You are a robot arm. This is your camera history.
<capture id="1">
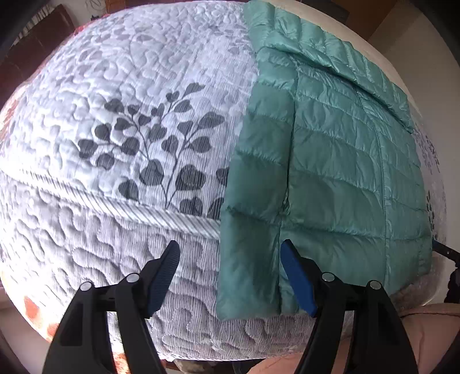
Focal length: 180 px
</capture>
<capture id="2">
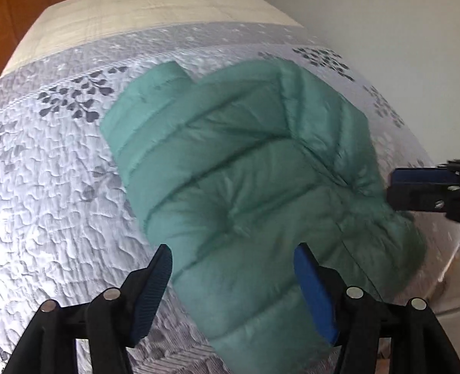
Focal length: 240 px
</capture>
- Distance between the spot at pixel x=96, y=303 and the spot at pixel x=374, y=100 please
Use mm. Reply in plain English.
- Measured point to point, the spot at pixel x=96, y=303 and the spot at pixel x=374, y=100 are 662 mm apart.
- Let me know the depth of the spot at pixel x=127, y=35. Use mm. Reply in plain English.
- The spot at pixel x=127, y=35 appears at a camera distance of 431 mm.
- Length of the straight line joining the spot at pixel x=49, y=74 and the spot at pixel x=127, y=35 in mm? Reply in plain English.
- The spot at pixel x=127, y=35 lies at a distance from the spot at pixel x=49, y=74 of about 207 mm.
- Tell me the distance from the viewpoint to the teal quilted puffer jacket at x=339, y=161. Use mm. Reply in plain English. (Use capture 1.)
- The teal quilted puffer jacket at x=339, y=161 has a depth from the camera of 152 mm.
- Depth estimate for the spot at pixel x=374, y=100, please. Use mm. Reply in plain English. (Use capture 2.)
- The depth at the spot at pixel x=374, y=100 is 497 mm.
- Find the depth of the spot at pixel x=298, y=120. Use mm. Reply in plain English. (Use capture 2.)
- From where the picture was taken, the spot at pixel x=298, y=120 is about 209 mm away.
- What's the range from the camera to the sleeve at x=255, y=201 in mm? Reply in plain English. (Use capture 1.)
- The sleeve at x=255, y=201 is at a depth of 126 mm.
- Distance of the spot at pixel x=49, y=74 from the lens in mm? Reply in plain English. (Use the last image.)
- The spot at pixel x=49, y=74 appears at a camera distance of 335 mm.
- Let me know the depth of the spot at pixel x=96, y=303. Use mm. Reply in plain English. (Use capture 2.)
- The spot at pixel x=96, y=303 sits 66 mm from the camera.
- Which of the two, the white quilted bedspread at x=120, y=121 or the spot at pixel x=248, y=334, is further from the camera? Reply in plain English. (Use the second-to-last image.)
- Measured from the camera, the farther of the white quilted bedspread at x=120, y=121 and the spot at pixel x=248, y=334 is the white quilted bedspread at x=120, y=121.
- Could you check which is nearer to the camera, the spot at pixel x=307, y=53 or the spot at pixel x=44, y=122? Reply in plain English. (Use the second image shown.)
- In the comparison between the spot at pixel x=307, y=53 and the spot at pixel x=44, y=122, the closer to the camera is the spot at pixel x=44, y=122.
